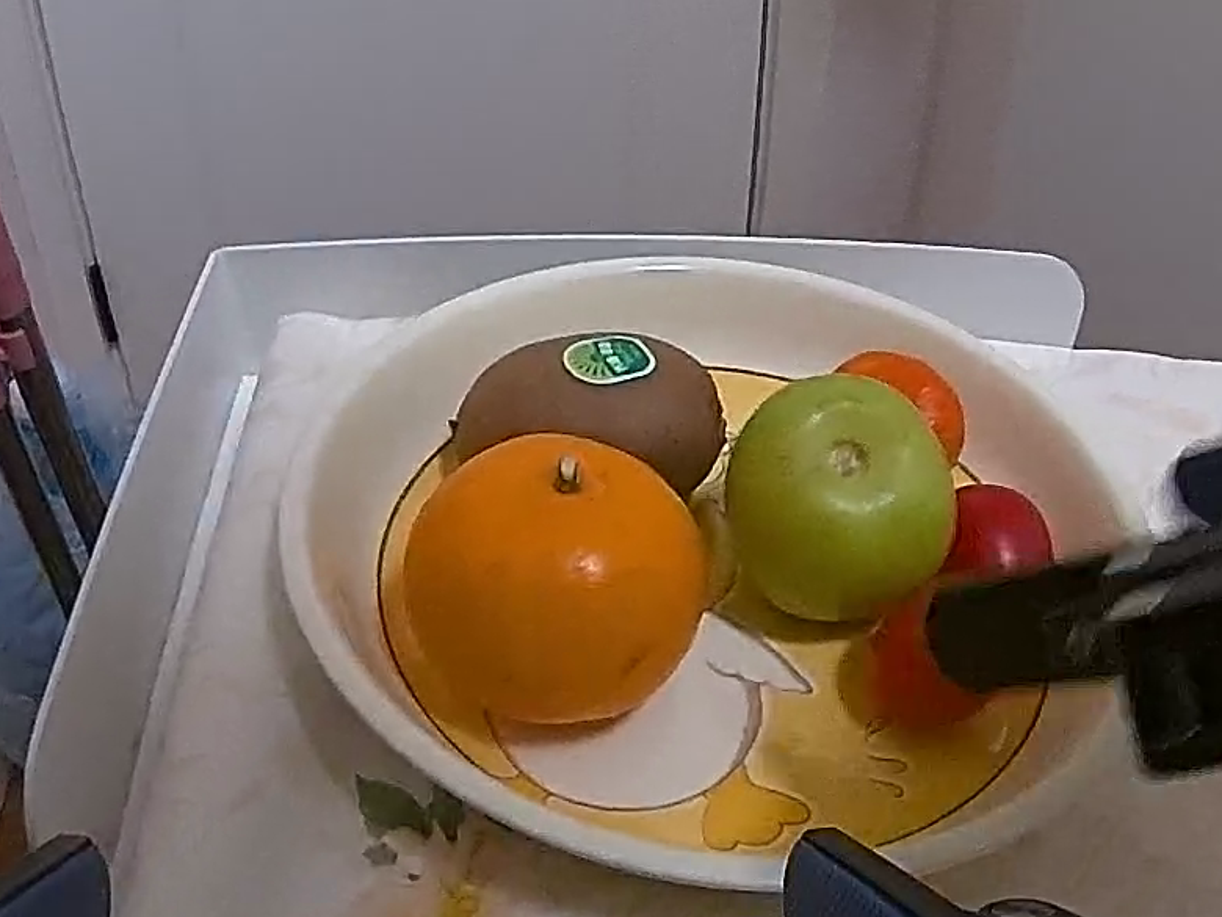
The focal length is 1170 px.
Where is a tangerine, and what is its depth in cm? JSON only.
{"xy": [553, 563], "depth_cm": 21.1}
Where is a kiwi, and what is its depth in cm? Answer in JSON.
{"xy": [632, 394], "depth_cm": 26.1}
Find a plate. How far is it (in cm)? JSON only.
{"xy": [762, 740], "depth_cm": 23.5}
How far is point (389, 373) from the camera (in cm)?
28.6
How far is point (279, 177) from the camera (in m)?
1.206
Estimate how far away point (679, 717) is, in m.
0.240
